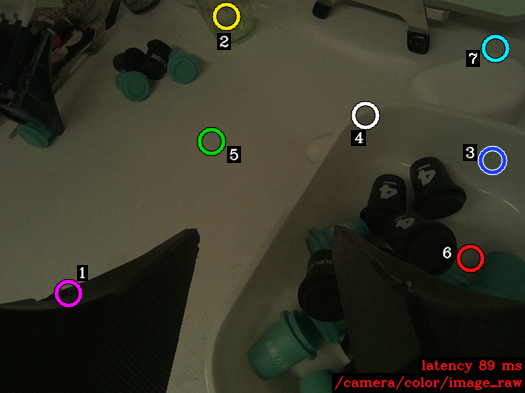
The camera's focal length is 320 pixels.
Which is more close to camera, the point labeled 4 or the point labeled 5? point labeled 4
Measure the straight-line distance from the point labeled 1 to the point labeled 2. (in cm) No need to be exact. 39
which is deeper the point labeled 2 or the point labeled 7 point labeled 2
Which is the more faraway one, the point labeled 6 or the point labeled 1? point labeled 6
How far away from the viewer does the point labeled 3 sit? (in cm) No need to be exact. 23
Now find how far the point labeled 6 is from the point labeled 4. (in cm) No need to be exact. 13
